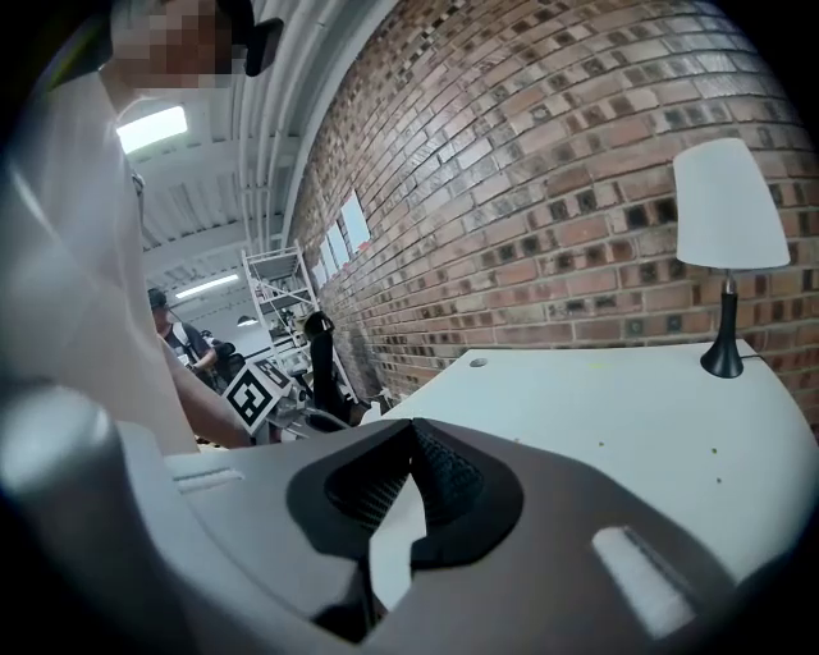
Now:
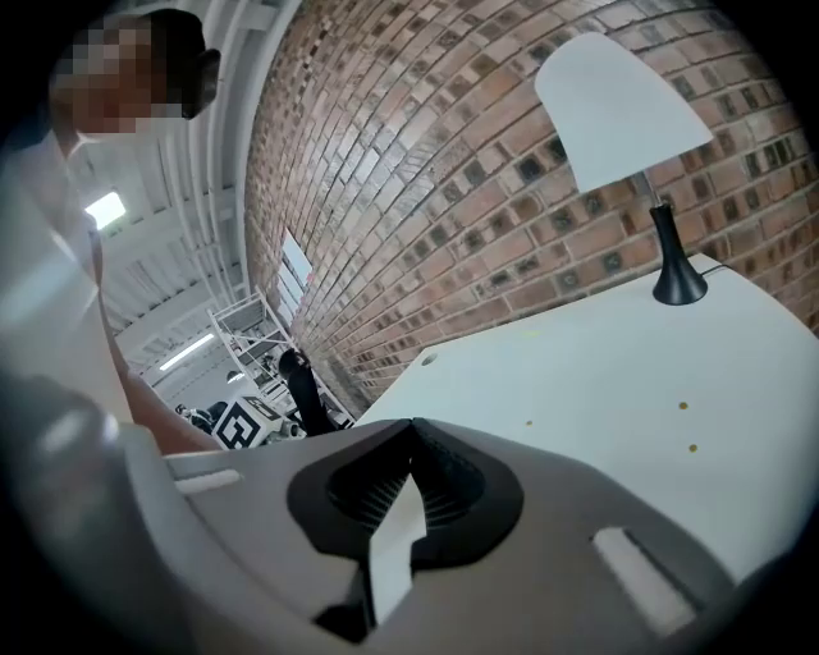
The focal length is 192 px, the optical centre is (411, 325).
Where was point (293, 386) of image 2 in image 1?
[314, 351]
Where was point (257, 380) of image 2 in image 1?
[272, 332]
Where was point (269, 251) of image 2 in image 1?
[323, 208]
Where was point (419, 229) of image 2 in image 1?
[511, 233]
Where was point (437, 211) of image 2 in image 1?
[537, 222]
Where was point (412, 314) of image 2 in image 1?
[469, 312]
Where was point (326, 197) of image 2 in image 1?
[414, 171]
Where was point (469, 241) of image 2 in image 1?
[559, 261]
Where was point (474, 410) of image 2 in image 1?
[545, 423]
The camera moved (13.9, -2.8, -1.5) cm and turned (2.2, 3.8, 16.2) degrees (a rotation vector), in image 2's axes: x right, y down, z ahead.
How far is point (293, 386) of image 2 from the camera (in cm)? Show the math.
In image 1: (314, 351)
Lens distortion: too large to triangulate
Depth ~ 100.4 cm
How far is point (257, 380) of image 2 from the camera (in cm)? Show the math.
In image 1: (272, 332)
Lens distortion: too large to triangulate
Depth ~ 168.3 cm
